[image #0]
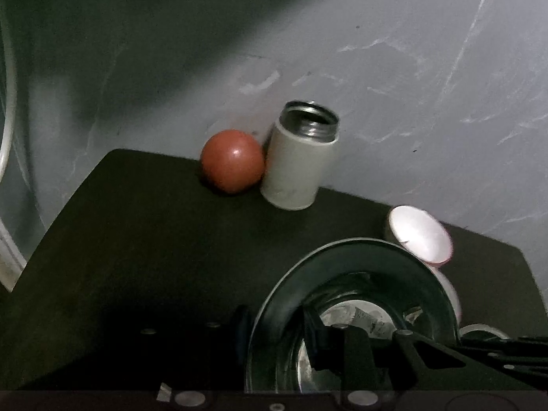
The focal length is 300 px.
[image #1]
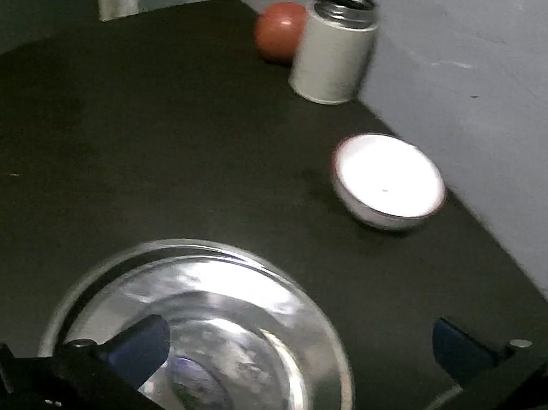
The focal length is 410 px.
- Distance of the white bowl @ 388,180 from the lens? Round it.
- In camera coordinates, the white bowl @ 388,180 has a depth of 13 inches.
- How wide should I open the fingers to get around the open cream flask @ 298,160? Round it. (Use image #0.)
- A grasp on the open cream flask @ 298,160 requires a jaw opening of about 3 inches.
